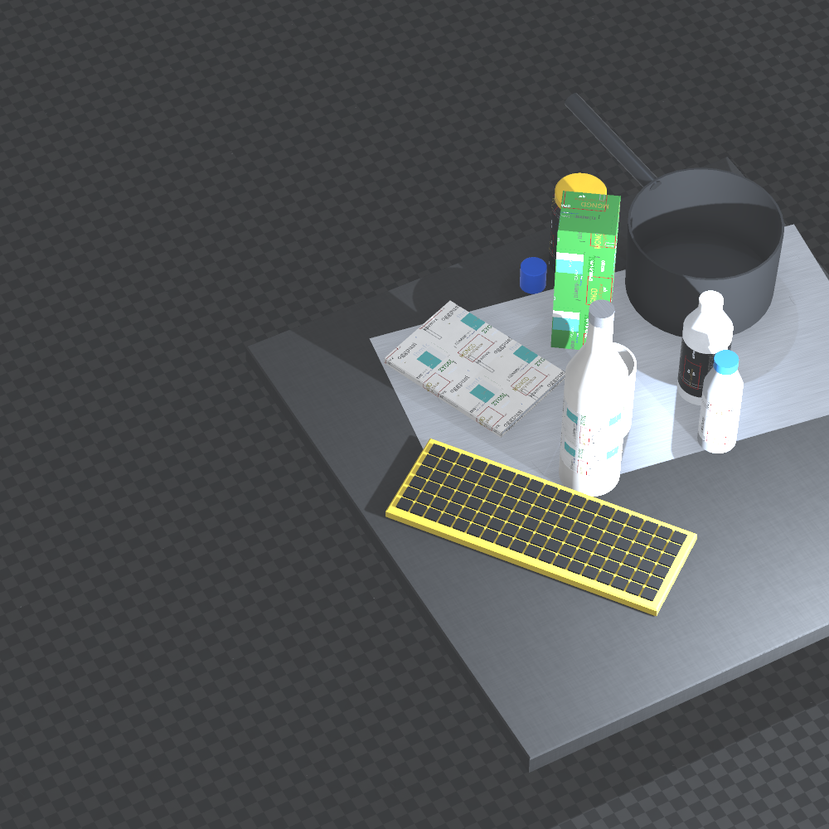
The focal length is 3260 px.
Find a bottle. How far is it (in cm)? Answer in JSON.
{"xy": [593, 409], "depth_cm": 389.9}
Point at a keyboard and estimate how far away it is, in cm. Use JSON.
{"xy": [542, 526], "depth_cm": 397.1}
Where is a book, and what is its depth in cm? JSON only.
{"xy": [475, 368], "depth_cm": 414.7}
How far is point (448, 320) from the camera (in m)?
4.200
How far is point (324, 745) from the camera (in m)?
4.817
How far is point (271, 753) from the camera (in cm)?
480.7
